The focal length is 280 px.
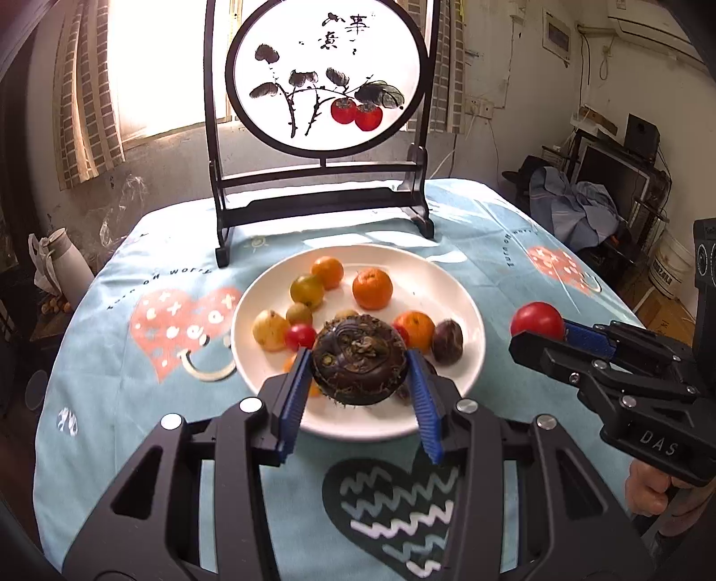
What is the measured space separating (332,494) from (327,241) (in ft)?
1.116

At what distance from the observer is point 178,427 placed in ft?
0.197

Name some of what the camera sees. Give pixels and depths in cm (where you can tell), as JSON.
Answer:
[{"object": "cherry tomato", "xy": [300, 336], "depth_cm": 23.9}, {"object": "water chestnut", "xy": [359, 359]}, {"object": "white plate", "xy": [465, 313], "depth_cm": 28.7}, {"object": "pale yellow fruit", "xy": [270, 330], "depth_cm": 24.5}]

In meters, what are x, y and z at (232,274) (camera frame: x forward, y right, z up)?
(0.346, -0.172, 0.013)

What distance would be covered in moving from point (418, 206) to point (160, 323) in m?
0.446

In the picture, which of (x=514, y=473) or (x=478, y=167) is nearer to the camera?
(x=514, y=473)

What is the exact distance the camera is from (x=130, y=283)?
0.311 m

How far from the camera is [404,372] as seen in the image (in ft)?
0.357

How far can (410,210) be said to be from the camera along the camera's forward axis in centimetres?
50.3

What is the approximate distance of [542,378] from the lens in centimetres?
24.0

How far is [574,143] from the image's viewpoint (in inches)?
39.77

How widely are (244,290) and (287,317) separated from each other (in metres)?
0.096

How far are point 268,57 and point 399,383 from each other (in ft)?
1.434

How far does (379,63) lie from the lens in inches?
12.08

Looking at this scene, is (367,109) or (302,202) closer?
(367,109)

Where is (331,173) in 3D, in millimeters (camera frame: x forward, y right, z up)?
(414, -43, 177)

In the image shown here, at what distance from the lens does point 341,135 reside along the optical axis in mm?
379

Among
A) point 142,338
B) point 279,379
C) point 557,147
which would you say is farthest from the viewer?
point 557,147
